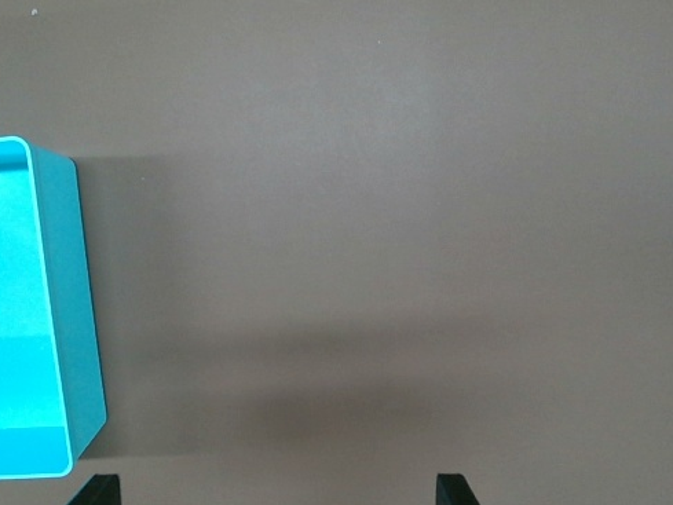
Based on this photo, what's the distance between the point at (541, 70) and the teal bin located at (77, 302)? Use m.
0.525 m.
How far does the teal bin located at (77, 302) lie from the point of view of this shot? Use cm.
53.2 cm.
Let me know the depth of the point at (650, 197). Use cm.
56.5 cm.
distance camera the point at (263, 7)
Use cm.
54.2 cm.
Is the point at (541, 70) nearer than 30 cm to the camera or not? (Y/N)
N.
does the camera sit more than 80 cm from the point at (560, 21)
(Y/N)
N.
